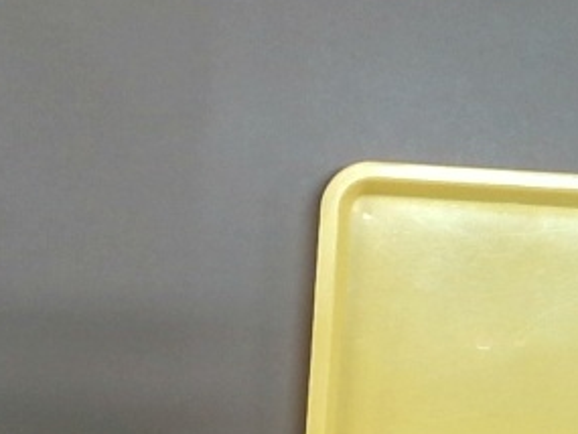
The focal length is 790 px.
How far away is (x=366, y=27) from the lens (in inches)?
24.33

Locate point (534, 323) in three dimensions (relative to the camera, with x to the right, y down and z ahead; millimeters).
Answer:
(194, 85, 619)

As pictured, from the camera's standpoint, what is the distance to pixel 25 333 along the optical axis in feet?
2.027

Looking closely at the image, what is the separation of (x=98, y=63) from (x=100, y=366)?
0.237 meters

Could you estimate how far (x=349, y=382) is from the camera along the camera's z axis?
2.031 ft

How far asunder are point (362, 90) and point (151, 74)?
16.3 cm

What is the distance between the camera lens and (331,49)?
0.618m

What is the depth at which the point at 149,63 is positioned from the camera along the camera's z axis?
2.027ft

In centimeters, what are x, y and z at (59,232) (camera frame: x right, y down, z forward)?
(-18.1, 1.2, 61.8)

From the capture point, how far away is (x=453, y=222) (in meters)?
0.619

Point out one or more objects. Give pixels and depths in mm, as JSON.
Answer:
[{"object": "yellow tray", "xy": [530, 179], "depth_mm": 602}]

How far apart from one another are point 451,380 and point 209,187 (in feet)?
0.802

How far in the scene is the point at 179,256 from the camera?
618 millimetres

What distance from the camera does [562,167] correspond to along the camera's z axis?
24.34 inches

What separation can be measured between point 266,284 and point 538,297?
0.704ft
